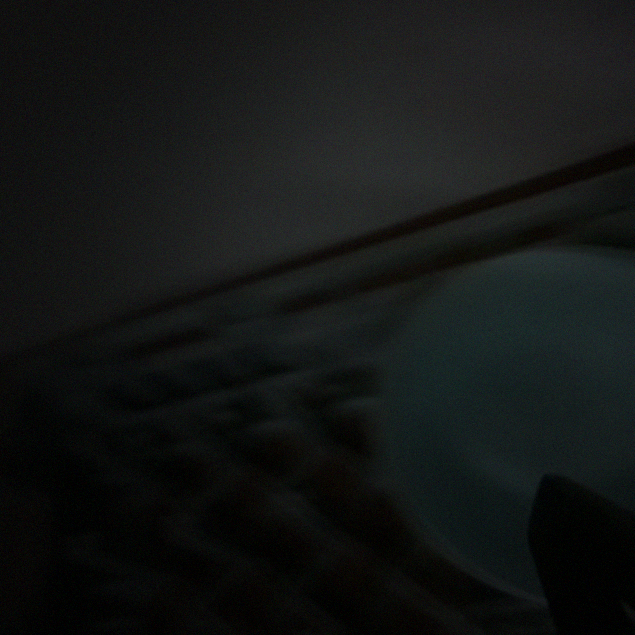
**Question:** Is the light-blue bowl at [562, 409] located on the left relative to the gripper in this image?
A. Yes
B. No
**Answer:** B

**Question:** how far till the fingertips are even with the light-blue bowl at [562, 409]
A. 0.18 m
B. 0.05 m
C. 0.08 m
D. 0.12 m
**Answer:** A

